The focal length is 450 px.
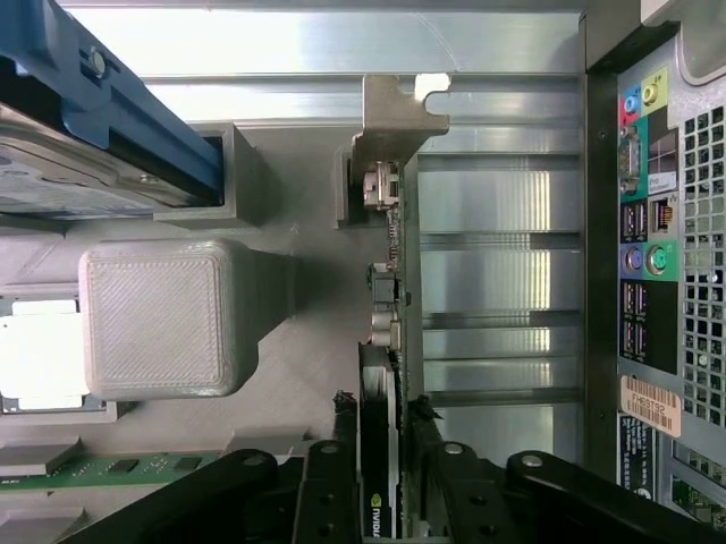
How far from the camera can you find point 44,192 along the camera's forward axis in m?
0.142

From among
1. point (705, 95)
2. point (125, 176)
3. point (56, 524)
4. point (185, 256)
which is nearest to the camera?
point (185, 256)

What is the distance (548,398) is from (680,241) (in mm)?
99

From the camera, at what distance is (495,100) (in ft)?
0.731

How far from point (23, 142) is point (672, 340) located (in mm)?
217

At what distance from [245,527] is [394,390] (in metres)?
0.062

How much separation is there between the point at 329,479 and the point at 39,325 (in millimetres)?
178

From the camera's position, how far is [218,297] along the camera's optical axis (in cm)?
7.7

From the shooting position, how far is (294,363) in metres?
0.220

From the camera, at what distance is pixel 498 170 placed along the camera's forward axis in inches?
8.83

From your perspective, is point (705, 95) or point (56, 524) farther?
point (56, 524)

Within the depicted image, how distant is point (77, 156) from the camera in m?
0.104

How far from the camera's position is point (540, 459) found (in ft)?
0.327

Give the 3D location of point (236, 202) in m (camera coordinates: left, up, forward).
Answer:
(0.050, 0.030, 0.178)

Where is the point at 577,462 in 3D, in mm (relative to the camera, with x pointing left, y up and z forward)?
(-110, -95, 225)

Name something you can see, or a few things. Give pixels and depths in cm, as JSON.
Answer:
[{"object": "dull metal end bracket", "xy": [394, 116], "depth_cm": 9.7}, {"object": "gpu", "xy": [379, 482], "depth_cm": 14.2}]

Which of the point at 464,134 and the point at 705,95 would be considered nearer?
the point at 705,95

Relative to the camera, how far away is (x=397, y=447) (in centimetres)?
14.1
